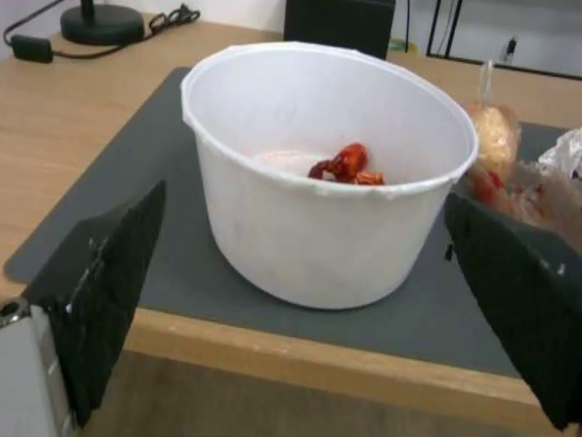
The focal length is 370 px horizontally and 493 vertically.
So how far away from us is the spot at pixel x=117, y=274 in this picture?
Answer:
0.092 meters
Which of the spot at pixel x=574, y=30 and the spot at pixel x=27, y=320 is at the front, depth-wise?
Answer:
The spot at pixel x=27, y=320
Report the depth difference of the spot at pixel x=210, y=425 with respect to the spot at pixel x=216, y=75.
Answer:
0.719 meters
Estimate depth: the spot at pixel x=150, y=311.
Answer:
0.263 meters
depth from camera for the spot at pixel x=384, y=99
Answer:
0.371 meters
How much is the distance from the spot at pixel x=574, y=30 to the spot at pixel x=150, y=311?
Answer:
3.634 meters
distance the spot at pixel x=384, y=99 and the spot at pixel x=117, y=274
Answer:
0.328 meters
